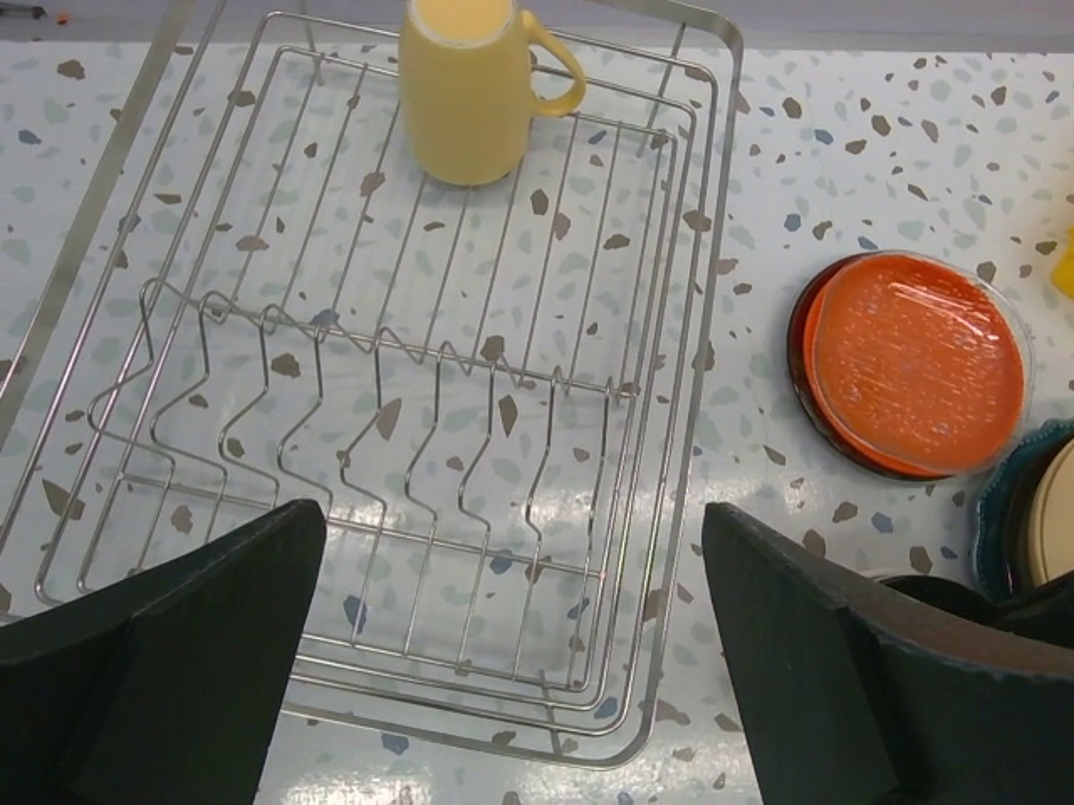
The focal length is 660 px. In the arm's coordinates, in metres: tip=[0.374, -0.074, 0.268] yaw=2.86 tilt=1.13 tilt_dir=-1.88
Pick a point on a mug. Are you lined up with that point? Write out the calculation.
Mug: pixel (467, 96)
Spot straight below the gripper: (499, 568)
Gap right in the image ~ -0.025 m
Gap up in the image ~ 0.245 m
Image right, in the arm's axes = (cos(yaw), sin(yaw)) = (cos(2.86), sin(2.86)) = (-0.961, 0.278)
Image up, in the arm's axes = (-sin(yaw), cos(yaw)) = (-0.278, -0.961)
Move = gap right * image right + gap up * image up = -0.025 * (-0.961, 0.278) + 0.245 * (-0.278, -0.961) = (-0.044, -0.242) m
Target = tip + move = (0.374, -0.074) + (-0.044, -0.242) = (0.330, -0.316) m
Distance to move = sqrt((-0.044)**2 + (-0.242)**2) = 0.246 m
Lined up (within 0.02 m)? 0.246 >= 0.02, so no
